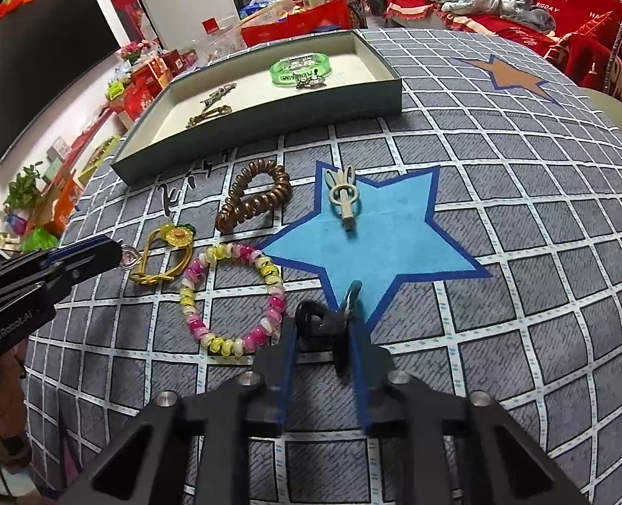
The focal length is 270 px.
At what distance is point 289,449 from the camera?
0.341 ft

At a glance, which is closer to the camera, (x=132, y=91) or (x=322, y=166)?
(x=322, y=166)

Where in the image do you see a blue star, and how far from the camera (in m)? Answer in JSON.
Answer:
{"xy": [373, 239], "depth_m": 0.153}

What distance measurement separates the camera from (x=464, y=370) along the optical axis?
10.6 cm

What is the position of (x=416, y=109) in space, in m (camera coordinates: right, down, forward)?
(0.095, -0.132, 0.213)

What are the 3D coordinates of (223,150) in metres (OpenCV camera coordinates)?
(-0.081, -0.094, 0.232)

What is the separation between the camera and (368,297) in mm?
136

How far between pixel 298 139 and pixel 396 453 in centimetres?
22.6

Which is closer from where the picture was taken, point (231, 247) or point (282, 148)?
point (231, 247)

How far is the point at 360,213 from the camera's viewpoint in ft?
0.539

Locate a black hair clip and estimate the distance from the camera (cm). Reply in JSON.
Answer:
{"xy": [324, 321], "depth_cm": 11.8}

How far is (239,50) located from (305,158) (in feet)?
2.755

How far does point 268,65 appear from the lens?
12.94 inches

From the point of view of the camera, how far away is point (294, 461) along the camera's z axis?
0.100 meters

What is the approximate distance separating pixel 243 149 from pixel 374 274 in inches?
6.39

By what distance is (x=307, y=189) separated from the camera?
18.4 cm

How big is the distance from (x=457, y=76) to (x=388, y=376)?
0.338m

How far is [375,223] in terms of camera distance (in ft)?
0.520
